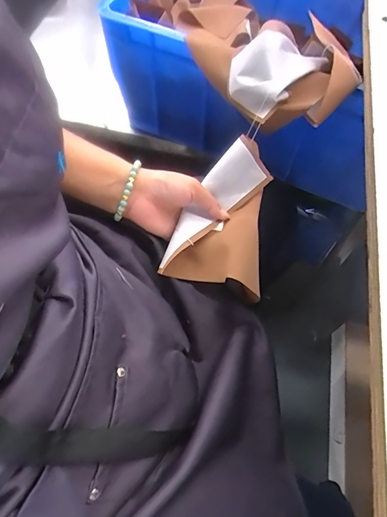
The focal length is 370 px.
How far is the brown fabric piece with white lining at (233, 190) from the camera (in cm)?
44.2
